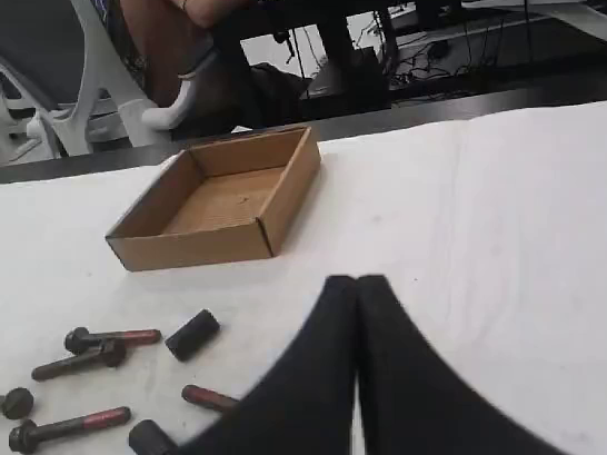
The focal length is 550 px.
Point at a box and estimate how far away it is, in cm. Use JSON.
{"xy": [226, 201], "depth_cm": 53.3}
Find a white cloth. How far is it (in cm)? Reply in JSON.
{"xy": [539, 238], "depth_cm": 36.6}
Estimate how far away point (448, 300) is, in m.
0.341
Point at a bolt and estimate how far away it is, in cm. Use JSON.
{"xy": [109, 355], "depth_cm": 37.6}
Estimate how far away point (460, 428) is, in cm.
6.5
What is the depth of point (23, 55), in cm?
147.0
